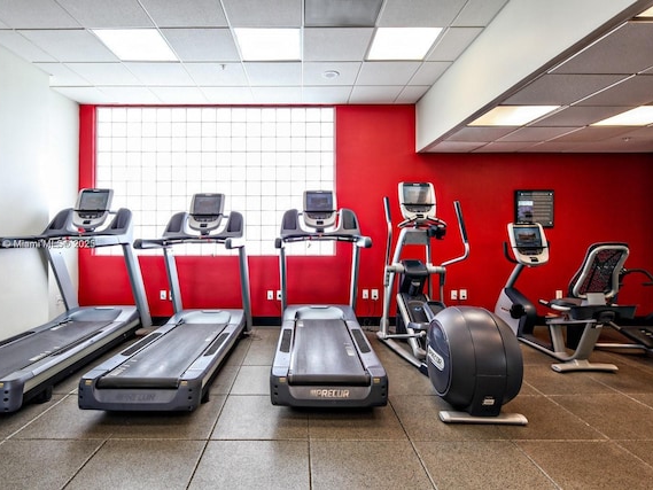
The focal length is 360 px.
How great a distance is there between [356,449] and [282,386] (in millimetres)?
662

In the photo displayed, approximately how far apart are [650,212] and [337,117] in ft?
15.6

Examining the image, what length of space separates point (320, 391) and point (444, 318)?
105 cm

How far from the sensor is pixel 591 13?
87.8 inches

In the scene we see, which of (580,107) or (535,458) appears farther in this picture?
(580,107)

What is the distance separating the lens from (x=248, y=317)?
14.9 ft

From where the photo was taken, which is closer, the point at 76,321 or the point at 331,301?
the point at 76,321

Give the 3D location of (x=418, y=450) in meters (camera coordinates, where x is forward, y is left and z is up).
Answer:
(2.23, -0.56, -1.27)

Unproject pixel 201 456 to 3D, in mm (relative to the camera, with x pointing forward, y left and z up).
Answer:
(2124, 751, -1264)

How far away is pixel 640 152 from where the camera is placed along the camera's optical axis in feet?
17.6

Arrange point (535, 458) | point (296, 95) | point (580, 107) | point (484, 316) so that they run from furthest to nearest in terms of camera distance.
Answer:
point (296, 95) > point (580, 107) > point (484, 316) > point (535, 458)

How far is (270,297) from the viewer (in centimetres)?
515

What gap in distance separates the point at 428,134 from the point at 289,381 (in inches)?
143

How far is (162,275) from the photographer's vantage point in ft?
16.8

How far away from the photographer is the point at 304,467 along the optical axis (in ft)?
6.72

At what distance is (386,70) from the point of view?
417 centimetres

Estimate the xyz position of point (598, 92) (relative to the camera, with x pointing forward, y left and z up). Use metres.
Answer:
(3.17, -2.34, 1.32)

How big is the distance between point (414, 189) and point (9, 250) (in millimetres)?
4582

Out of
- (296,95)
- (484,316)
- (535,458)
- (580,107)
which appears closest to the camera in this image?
(535,458)

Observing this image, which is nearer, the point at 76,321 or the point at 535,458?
the point at 535,458

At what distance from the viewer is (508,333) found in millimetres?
2514

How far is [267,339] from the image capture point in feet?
14.9

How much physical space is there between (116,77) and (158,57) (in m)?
0.86
